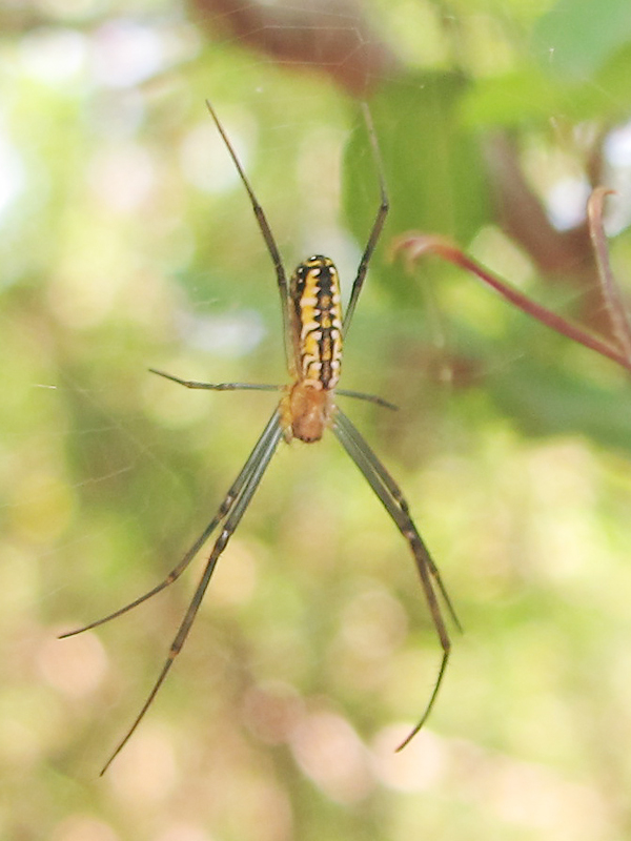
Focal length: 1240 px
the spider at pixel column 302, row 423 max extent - 8 cm
